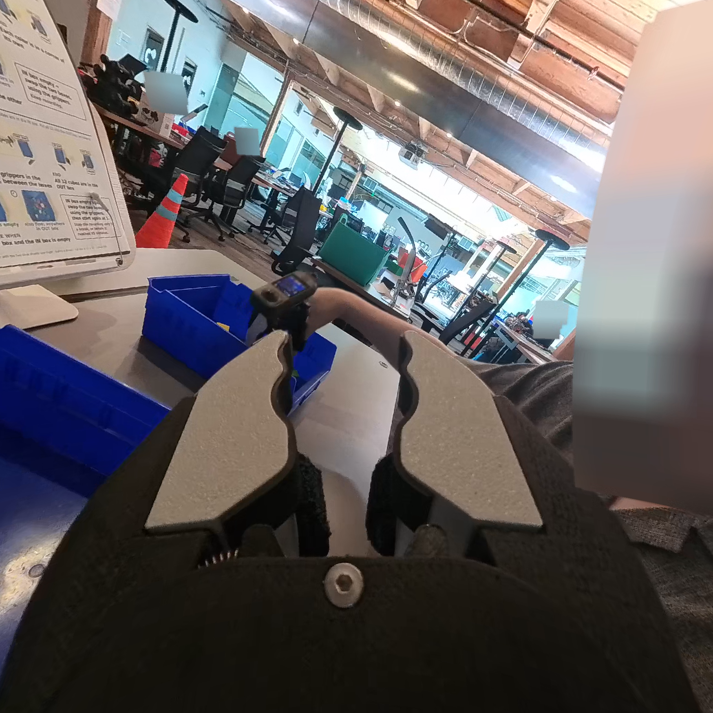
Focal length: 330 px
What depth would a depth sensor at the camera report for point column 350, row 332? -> About 187.7 cm.
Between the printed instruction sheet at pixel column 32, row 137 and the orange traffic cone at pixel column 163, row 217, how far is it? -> About 199.7 cm.
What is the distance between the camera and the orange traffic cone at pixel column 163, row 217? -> About 205.5 cm.
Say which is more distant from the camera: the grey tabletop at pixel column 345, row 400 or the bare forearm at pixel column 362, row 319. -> The grey tabletop.
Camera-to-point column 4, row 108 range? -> About 33.8 cm.
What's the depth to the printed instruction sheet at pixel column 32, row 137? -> About 36.4 cm.
